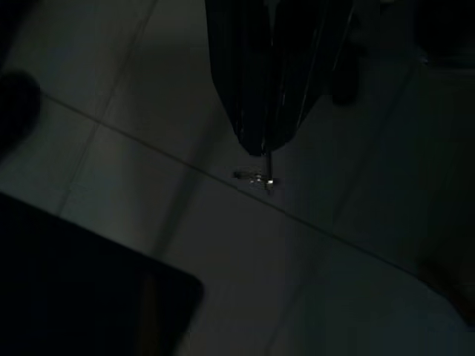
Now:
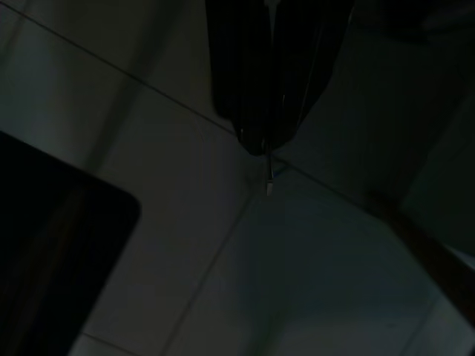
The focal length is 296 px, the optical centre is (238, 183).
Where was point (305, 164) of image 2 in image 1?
[357, 236]
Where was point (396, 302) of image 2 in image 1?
out of view
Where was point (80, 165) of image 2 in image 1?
[150, 250]
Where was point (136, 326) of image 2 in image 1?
out of view
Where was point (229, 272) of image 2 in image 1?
[287, 338]
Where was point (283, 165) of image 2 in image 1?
[337, 239]
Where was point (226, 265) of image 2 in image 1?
[285, 332]
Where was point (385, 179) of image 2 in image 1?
[431, 241]
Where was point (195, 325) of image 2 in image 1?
out of view
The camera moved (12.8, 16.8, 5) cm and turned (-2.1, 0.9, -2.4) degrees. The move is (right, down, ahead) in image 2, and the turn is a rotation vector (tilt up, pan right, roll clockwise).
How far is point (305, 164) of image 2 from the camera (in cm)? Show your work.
Same point in image 1: (357, 236)
Lens distortion: small
With the camera's turn undone = (357, 236) rotated by (2.1, -0.9, 2.4) degrees = (349, 229)
Disparity in y = 229 - 164 = 65 px
Pixels from centre = 229 - 183 = 46 px
Depth = (focal length * move down - pixels from centre * move ahead) / disparity = (296 * 16.8 - 46 * 5) / 65 = (4972.8 - 230) / 65 = 4742.8 / 65 = 73.0 cm
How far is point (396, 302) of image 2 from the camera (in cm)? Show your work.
Same point in image 1: out of view, so can't triangulate
Depth by eye ~ 82.1 cm
